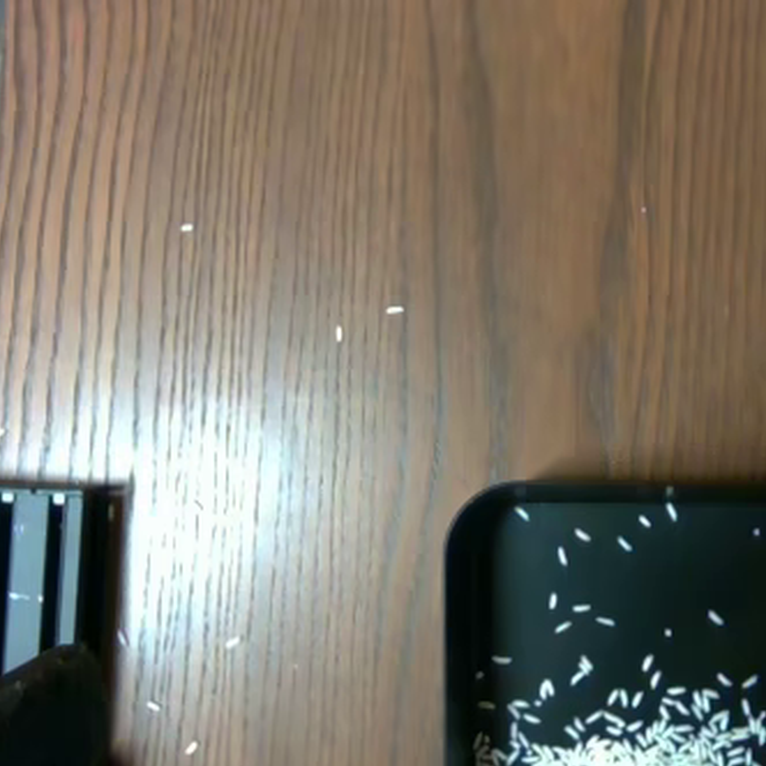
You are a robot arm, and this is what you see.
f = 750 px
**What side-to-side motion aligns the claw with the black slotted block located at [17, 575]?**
Left by 16.8 cm

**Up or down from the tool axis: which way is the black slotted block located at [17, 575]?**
Down

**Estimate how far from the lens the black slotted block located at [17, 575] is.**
28.4 cm

